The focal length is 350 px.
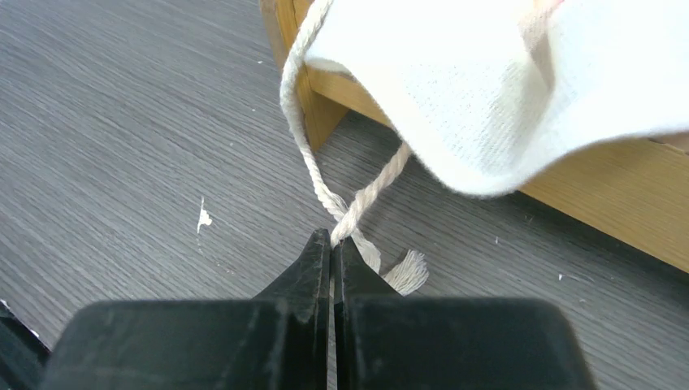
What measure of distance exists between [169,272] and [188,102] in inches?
4.88

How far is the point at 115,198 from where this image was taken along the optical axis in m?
0.220

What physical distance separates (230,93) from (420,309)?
24.9 centimetres

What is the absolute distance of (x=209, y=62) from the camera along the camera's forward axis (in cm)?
26.7

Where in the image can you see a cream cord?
[349,211]

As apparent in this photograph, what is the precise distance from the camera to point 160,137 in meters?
0.239

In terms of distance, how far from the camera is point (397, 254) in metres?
0.190

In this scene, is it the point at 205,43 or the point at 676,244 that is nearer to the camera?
the point at 676,244

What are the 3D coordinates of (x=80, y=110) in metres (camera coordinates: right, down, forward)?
(-0.191, -0.065, 0.256)

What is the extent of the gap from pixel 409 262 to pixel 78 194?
0.211 m

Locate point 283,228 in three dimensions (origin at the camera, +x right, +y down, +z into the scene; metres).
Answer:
(-0.033, 0.017, 0.202)

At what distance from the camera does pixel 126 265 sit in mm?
200

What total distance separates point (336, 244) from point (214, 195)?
0.118m

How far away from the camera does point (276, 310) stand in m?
0.039

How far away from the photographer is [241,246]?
0.654 ft

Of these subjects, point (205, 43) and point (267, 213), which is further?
point (205, 43)

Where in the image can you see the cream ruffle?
[487, 90]

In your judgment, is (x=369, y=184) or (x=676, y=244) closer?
(x=676, y=244)

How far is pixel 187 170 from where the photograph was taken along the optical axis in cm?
22.5
